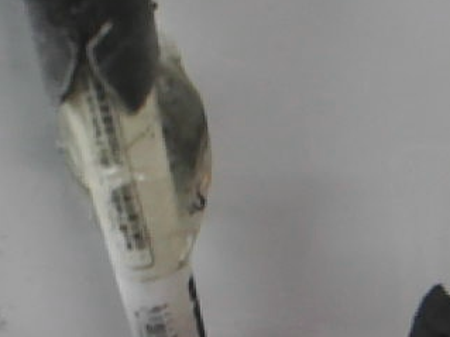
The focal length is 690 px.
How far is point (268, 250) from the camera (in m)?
0.16
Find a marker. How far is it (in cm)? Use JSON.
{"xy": [131, 119], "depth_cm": 11.7}
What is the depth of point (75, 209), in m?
0.15
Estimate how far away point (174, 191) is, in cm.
12.7
